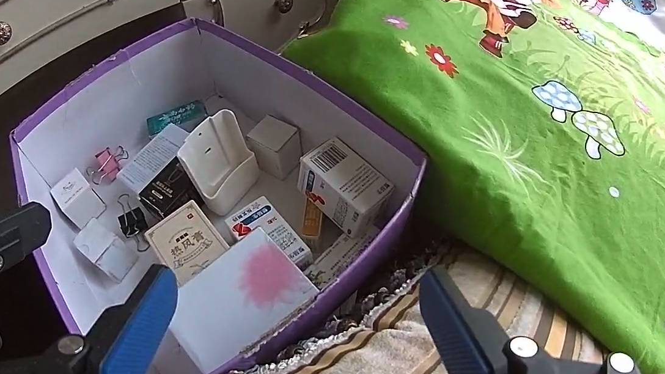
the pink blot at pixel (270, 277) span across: 4 cm
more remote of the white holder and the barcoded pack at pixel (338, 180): the white holder
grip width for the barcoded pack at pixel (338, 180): 7 cm
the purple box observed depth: 41 cm
